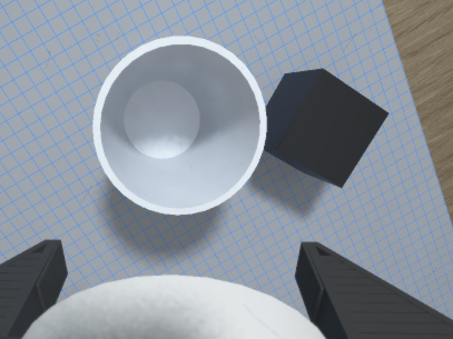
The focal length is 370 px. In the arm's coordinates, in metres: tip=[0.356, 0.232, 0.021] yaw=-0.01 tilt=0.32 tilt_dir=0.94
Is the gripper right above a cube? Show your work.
Cube: at (321, 125)
Where the gripper would land: (151, 187)
Offset right in the picture ≈ 0.088 m
Offset up in the picture ≈ 0.042 m
Picture right, in the arm's axes = (cos(yaw), sin(yaw)) = (cos(-0.01), sin(-0.01)) = (1.000, -0.010)
Picture up, in the arm's axes = (-sin(yaw), cos(yaw)) = (0.010, 1.000)
Move = offset right × picture right + offset up × picture up = 0.088 × (1.000, -0.010) + 0.042 × (0.010, 1.000) = (0.088, 0.041) m
Target = tip + move = (0.356, 0.232) + (0.088, 0.041) = (0.444, 0.273) m
Distance to move = √(0.088² + 0.041²) = 0.097 m
Lined up (within 0.02 m)? 0.097 ≥ 0.02, so no
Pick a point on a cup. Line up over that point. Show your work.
Cup: at (179, 125)
Where the gripper would land: (151, 187)
Offset right in the picture ≈ 0.019 m
Offset up in the picture ≈ 0.040 m
Picture right, in the arm's axes = (cos(yaw), sin(yaw)) = (cos(-0.01), sin(-0.01)) = (1.000, -0.010)
Picture up, in the arm's axes = (-sin(yaw), cos(yaw)) = (0.010, 1.000)
Move = offset right × picture right + offset up × picture up = 0.019 × (1.000, -0.010) + 0.040 × (0.010, 1.000) = (0.019, 0.040) m
Target = tip + move = (0.356, 0.232) + (0.019, 0.040) = (0.375, 0.272) m
Distance to move = √(0.019² + 0.040²) = 0.044 m
Lined up before moving (within 0.02 m)? 0.044 ≥ 0.02, so no
